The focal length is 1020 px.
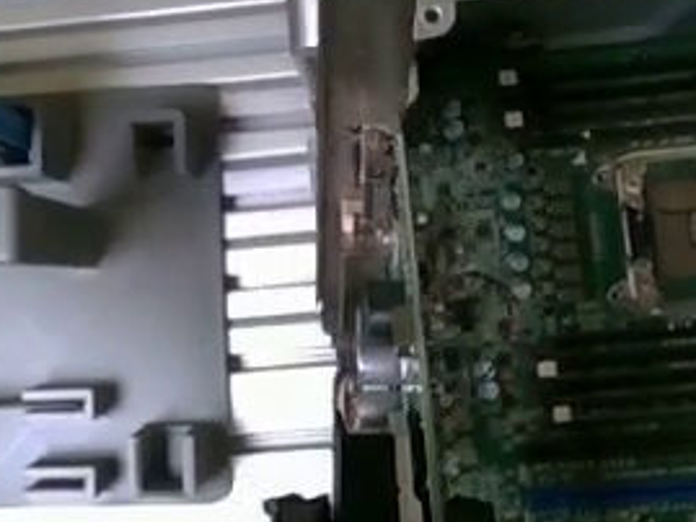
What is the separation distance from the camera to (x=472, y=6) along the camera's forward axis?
35.7cm

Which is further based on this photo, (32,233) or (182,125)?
(182,125)

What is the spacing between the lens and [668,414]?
1.603ft

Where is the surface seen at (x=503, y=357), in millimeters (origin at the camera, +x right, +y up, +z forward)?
(73, -44, 491)

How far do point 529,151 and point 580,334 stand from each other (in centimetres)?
9.0

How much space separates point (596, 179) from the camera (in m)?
0.49

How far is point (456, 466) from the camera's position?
1.619ft

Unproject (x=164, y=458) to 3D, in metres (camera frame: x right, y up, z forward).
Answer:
(-0.087, -0.092, 0.488)

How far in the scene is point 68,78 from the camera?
52.3 centimetres

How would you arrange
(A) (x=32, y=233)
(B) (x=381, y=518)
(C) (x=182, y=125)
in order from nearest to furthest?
1. (B) (x=381, y=518)
2. (A) (x=32, y=233)
3. (C) (x=182, y=125)

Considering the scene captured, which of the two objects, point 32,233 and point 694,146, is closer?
point 32,233

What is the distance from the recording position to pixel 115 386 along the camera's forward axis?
1.681 feet

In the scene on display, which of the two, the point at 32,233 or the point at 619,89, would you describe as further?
the point at 619,89

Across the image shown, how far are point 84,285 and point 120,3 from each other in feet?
0.49

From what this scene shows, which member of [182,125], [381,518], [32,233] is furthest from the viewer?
[182,125]

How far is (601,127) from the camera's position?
0.49m

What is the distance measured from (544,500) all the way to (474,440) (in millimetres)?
41

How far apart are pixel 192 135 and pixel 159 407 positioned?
0.445ft

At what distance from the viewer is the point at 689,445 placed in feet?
1.59

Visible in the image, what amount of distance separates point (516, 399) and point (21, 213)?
244 mm

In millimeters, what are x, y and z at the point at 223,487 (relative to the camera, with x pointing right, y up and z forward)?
(-61, -109, 511)

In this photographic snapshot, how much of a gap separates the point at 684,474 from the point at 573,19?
21.5cm

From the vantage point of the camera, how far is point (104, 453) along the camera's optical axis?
510 mm
